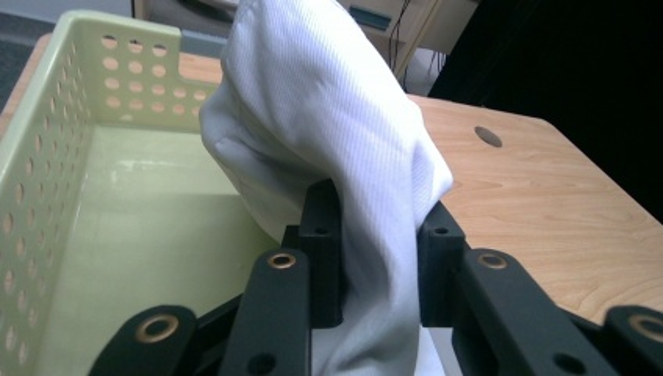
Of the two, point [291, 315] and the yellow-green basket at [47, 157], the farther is the yellow-green basket at [47, 157].
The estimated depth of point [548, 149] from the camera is 57.5 centimetres.
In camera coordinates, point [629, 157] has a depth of 99.3 centimetres.
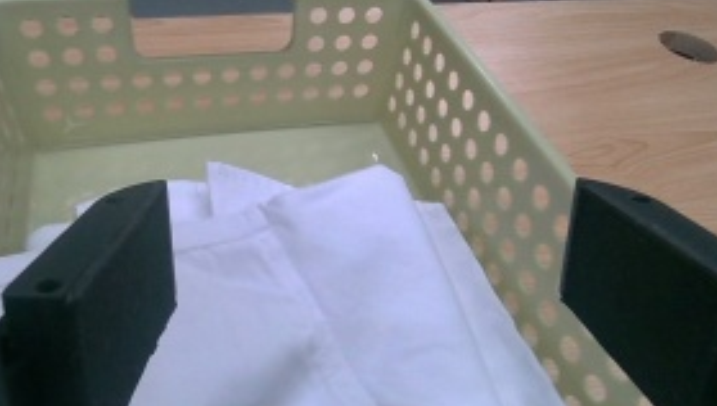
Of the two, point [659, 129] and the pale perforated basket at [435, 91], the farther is point [659, 129].
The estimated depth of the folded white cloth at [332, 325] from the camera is 19.8 centimetres.
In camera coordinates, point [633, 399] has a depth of 18.2 centimetres.
